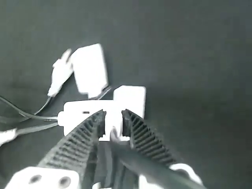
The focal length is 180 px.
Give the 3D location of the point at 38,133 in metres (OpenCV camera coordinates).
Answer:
(-0.103, 0.051, 0.217)

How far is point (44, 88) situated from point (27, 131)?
5.6cm

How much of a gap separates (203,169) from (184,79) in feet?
0.34

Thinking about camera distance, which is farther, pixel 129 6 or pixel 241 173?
pixel 129 6

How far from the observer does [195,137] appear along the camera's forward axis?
0.20 m

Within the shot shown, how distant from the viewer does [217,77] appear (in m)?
0.21

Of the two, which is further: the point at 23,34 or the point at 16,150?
the point at 23,34

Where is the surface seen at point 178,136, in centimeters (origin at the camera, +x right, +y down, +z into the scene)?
(6.3, 5.2, 20.5)

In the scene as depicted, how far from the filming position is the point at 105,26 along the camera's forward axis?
0.769 ft

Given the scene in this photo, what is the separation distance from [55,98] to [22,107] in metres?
0.04

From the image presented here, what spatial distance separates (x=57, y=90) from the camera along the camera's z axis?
0.716 ft

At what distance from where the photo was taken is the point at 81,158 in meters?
0.09

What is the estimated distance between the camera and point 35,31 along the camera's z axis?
24.0 cm

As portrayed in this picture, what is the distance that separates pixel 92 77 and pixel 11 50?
0.12 m

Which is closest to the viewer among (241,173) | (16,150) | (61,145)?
(61,145)

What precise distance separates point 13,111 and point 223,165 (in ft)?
0.84

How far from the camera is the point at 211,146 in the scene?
7.92 inches

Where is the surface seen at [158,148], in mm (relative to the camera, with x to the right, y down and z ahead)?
(18, 30, 93)

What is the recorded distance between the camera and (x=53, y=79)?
227 millimetres

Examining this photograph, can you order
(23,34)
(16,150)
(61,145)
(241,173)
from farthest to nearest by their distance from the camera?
(23,34) > (16,150) > (241,173) > (61,145)

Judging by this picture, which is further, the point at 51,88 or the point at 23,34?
the point at 23,34

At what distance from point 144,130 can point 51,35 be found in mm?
195

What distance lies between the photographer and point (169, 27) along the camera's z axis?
228 mm
